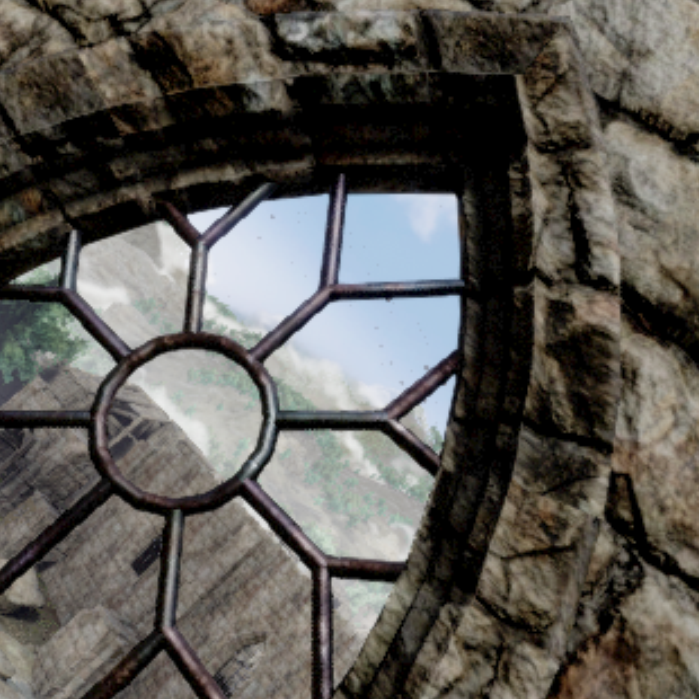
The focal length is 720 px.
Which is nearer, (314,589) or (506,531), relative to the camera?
(506,531)

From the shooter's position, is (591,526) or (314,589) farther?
(314,589)

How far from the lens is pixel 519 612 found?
1341 mm

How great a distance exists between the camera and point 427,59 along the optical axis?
6.25 feet

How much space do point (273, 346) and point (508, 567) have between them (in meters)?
0.80

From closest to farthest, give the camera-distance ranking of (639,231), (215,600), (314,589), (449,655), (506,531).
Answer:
1. (449,655)
2. (506,531)
3. (314,589)
4. (639,231)
5. (215,600)

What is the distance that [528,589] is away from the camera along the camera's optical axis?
1.35 meters

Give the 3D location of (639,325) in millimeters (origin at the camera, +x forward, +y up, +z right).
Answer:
(1615, 45, 636)

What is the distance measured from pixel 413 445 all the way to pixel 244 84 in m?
1.01

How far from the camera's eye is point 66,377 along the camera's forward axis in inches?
2221

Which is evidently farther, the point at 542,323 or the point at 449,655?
the point at 542,323

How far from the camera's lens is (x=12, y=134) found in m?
1.87

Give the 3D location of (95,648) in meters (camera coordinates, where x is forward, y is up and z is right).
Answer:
(27.40, -11.83, -10.00)

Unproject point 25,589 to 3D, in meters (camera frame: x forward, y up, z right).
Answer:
(30.34, -10.52, -14.08)

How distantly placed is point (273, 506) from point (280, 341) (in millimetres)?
427

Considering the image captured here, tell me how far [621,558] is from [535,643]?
26 centimetres

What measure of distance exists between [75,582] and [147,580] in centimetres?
427

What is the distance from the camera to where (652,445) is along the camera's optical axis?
1505mm

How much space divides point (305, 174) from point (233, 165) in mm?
199

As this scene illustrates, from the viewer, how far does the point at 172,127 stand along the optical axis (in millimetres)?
1919

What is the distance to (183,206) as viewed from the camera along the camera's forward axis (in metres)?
2.06

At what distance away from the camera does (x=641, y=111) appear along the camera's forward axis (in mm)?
1847

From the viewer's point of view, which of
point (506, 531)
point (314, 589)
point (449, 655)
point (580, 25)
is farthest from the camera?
point (580, 25)
